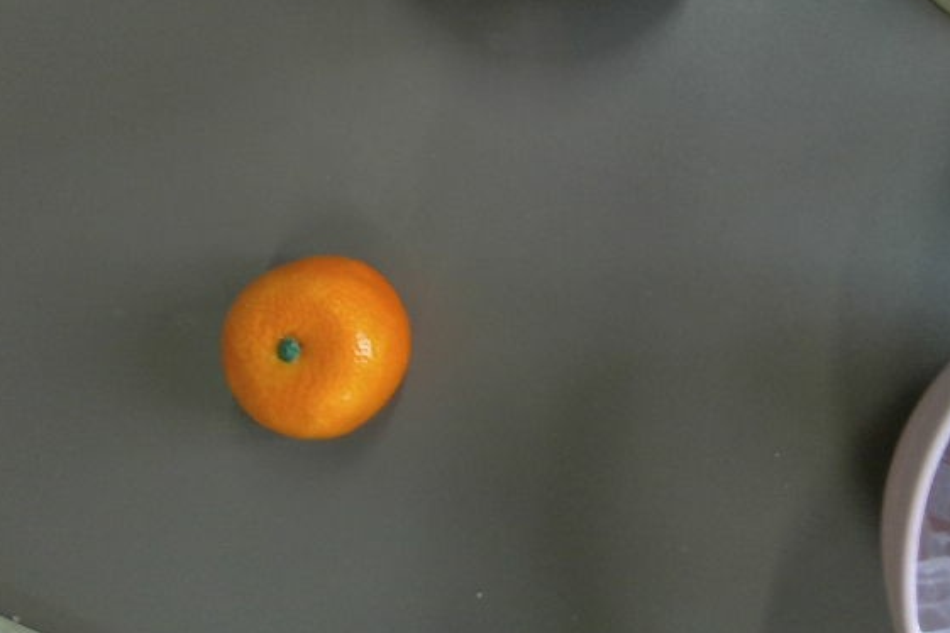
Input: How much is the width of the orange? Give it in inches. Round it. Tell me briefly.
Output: Somewhere near 3 in.
